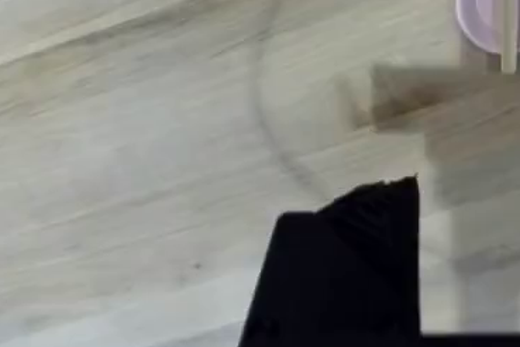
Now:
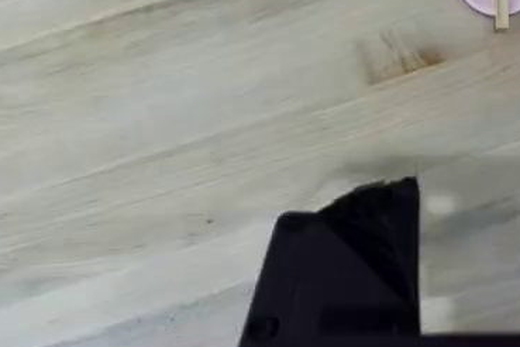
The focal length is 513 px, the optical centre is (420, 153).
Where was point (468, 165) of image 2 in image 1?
[464, 214]
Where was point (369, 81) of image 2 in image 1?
[355, 124]
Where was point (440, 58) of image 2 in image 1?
[435, 99]
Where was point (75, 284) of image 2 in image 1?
[73, 322]
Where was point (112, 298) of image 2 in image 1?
[112, 334]
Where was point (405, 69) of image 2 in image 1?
[395, 112]
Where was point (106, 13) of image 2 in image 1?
[43, 44]
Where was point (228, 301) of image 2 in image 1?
[225, 337]
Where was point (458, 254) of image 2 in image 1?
[451, 297]
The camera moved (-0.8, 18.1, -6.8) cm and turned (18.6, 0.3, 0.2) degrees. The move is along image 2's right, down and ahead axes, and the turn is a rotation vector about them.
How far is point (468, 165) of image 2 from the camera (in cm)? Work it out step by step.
Same point in image 1: (464, 214)
Lens distortion: small
Corrected for the turn = (464, 214) rotated by (-18.6, -0.3, -0.2) degrees = (466, 396)
Disparity in y = 396 - 165 = 231 px
Pixels from centre = 396 - 153 = 243 px
Depth = (focal length * move down - pixels from centre * move ahead) / disparity = (513 * 18.1 - 243 * (-6.8)) / 231 = (9285.3 - (-1652.4)) / 231 = 10937.7 / 231 = 47.3 cm
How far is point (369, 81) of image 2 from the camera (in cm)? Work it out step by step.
Same point in image 1: (355, 124)
Lens distortion: small
Corrected for the turn = (355, 124) rotated by (-18.6, -0.3, -0.2) degrees = (350, 294)
Disparity in y = 294 - 81 = 213 px
Pixels from centre = 294 - 153 = 141 px
Depth = (focal length * move down - pixels from centre * move ahead) / disparity = (513 * 18.1 - 141 * (-6.8)) / 213 = (9285.3 - (-958.8)) / 213 = 10244.1 / 213 = 48.1 cm
